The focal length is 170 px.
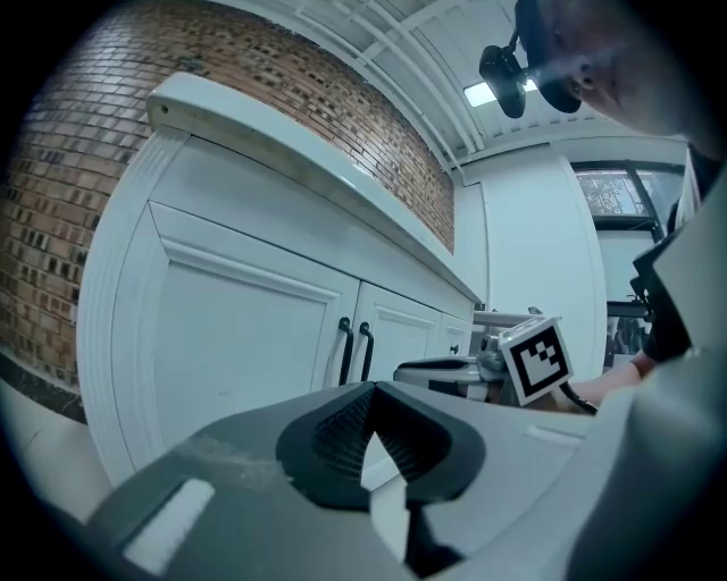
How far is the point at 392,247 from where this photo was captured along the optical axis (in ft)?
1.056

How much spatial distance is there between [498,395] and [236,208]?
1.143 ft

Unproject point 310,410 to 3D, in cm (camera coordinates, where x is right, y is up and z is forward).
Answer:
(-2.5, -5.2, 6.5)

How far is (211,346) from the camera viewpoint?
139 mm

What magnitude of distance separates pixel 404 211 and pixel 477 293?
51.1cm

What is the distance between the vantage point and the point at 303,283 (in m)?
0.210

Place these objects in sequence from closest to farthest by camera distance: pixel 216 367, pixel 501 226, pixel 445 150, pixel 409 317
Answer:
pixel 216 367, pixel 409 317, pixel 501 226, pixel 445 150

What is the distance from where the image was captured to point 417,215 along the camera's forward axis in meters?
1.226

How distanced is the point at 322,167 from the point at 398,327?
0.296 metres

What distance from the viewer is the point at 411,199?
117.8 cm

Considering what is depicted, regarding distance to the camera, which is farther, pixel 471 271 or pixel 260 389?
pixel 471 271

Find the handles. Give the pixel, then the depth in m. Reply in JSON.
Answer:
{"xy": [347, 353], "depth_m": 0.232}

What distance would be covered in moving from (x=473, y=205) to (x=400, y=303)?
1.927 m

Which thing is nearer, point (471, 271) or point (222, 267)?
point (222, 267)

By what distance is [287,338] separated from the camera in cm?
19.7

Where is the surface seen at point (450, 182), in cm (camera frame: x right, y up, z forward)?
(100.3, 134.5, 174.2)

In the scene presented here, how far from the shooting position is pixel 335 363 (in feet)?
0.794

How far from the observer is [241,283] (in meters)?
0.161
